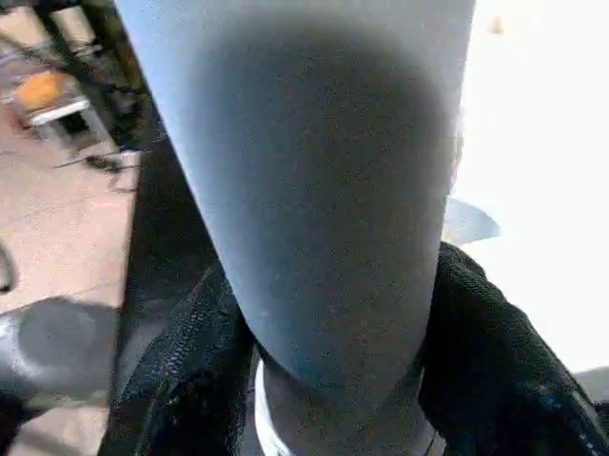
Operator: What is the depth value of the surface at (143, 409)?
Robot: That's 59 mm.
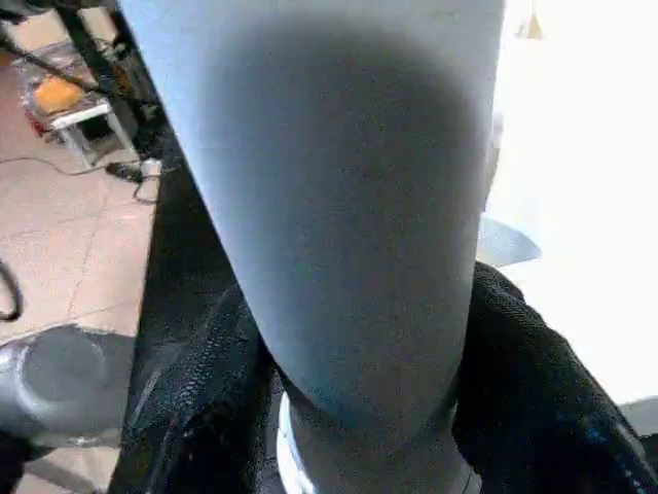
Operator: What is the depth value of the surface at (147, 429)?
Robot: That's 62 mm.
